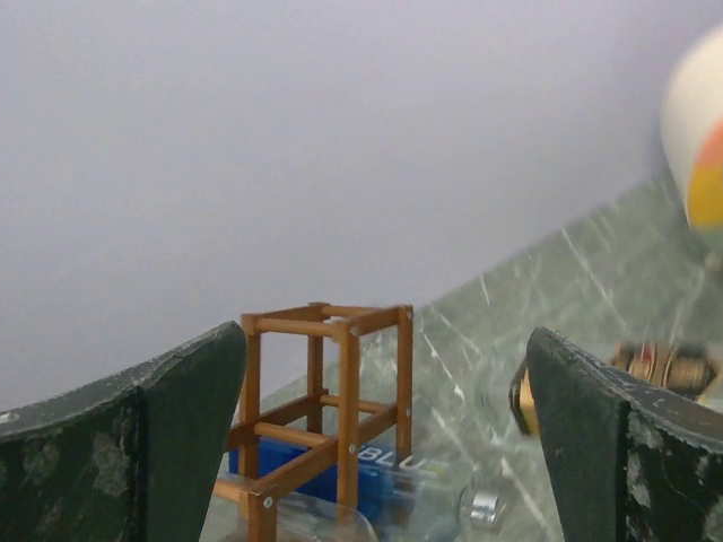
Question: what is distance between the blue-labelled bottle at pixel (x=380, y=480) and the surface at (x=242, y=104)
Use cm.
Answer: 41.2 cm

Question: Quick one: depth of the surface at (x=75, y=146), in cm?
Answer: 51.9 cm

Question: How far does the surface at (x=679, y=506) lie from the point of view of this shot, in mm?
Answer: 67 mm

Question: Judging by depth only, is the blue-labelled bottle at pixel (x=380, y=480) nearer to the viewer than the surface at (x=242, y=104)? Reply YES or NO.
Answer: YES

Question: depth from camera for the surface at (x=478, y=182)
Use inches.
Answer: 26.3 in

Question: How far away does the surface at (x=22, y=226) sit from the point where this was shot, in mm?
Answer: 545 mm

